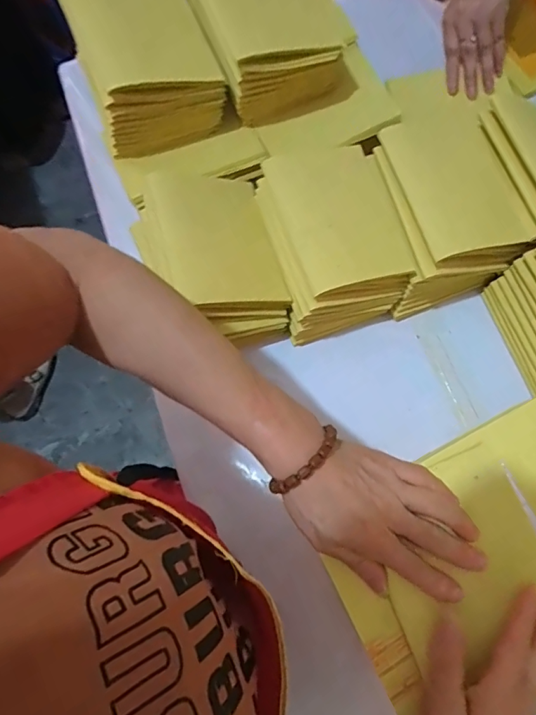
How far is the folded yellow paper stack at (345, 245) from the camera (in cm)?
51.5
